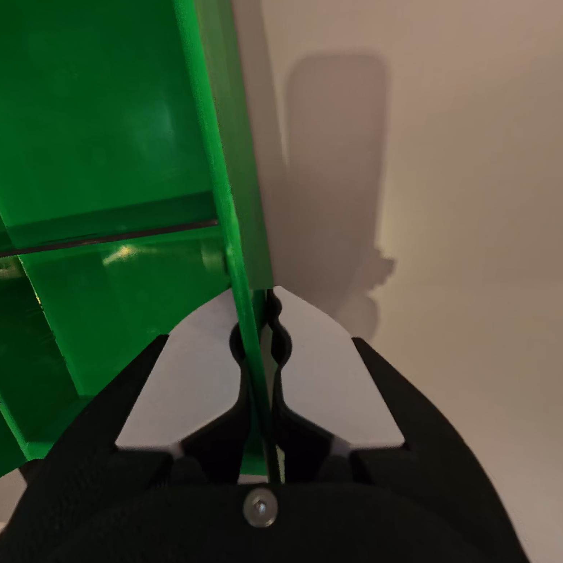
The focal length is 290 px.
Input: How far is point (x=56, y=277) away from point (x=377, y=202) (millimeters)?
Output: 215 mm
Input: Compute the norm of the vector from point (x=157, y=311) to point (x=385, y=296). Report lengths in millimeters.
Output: 147 mm
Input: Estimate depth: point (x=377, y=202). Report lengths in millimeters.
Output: 163 mm
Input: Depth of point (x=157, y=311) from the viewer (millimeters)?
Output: 194 mm
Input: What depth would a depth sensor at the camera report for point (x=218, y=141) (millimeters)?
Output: 78 mm
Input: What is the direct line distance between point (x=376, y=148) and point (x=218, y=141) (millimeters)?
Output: 105 mm
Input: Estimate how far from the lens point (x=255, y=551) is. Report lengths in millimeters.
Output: 42 mm
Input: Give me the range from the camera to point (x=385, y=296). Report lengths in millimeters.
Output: 176 mm
